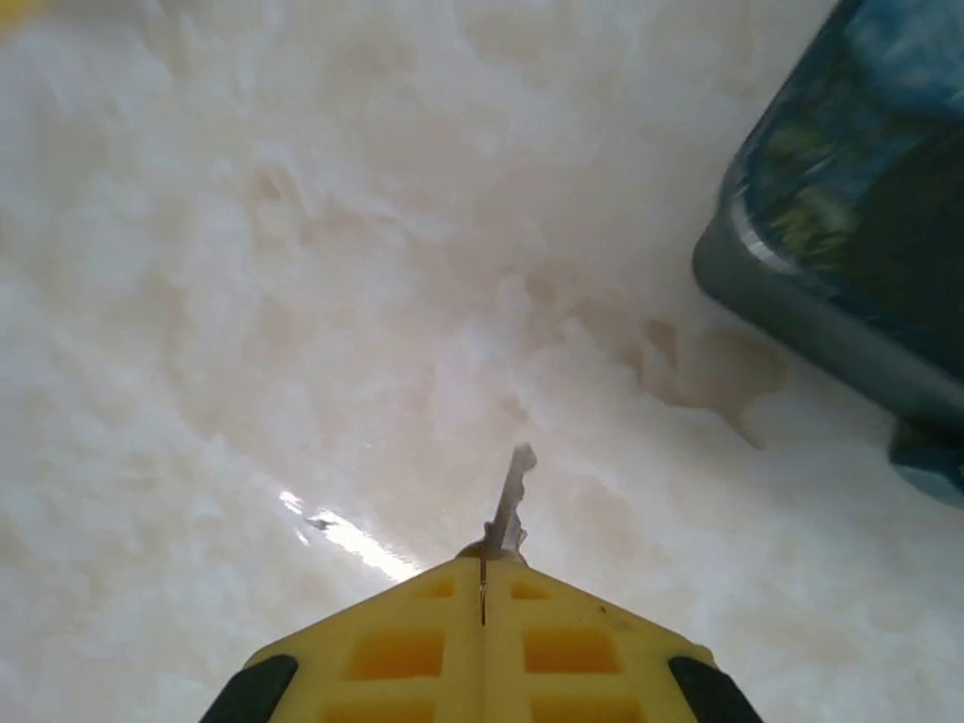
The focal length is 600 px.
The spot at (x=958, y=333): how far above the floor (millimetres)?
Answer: Its height is 75 mm.
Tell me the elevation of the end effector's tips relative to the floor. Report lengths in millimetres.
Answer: The drop is 82 mm.
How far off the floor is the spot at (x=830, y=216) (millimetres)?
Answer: It's 75 mm up.
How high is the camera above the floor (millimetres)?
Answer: It's 173 mm up.
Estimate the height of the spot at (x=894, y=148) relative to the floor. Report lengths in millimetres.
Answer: Its height is 75 mm.
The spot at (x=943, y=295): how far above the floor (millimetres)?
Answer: Its height is 75 mm.
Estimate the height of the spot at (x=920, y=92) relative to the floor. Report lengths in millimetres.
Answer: Its height is 75 mm.
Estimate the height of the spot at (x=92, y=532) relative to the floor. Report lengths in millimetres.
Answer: It's 0 mm up.
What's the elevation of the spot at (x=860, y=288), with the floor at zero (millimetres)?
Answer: It's 75 mm up.
